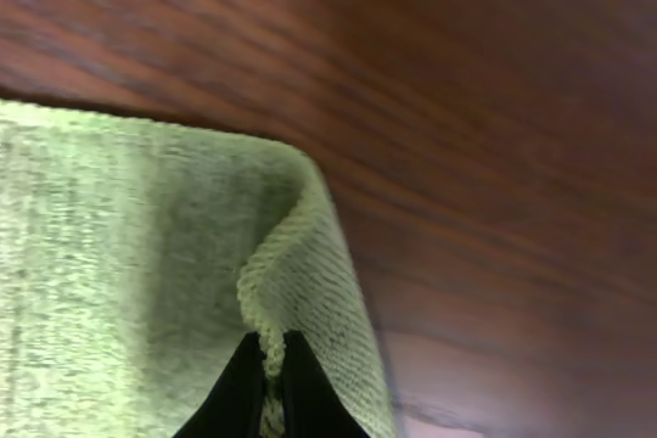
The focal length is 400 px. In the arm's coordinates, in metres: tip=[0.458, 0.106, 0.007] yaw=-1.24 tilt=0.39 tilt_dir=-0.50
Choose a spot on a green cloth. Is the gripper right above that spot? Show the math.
Green cloth: at (105, 239)
Going straight down, the gripper lands at: (253, 333)
Offset right in the picture: about -0.036 m
Offset up in the picture: about 0.029 m
Picture right, in the arm's axes = (cos(yaw), sin(yaw)) = (cos(-1.24), sin(-1.24)) = (0.325, -0.946)
Picture up, in the arm's axes = (-sin(yaw), cos(yaw)) = (0.946, 0.325)
Move = offset right * picture right + offset up * picture up = -0.036 * (0.325, -0.946) + 0.029 * (0.946, 0.325) = (0.016, 0.043) m
Target = tip + move = (0.458, 0.106) + (0.016, 0.043) = (0.474, 0.149) m
Distance to move = sqrt(0.016^2 + 0.043^2) = 0.046 m
Lined up (within 0.02 m)? 0.046 >= 0.02, so no
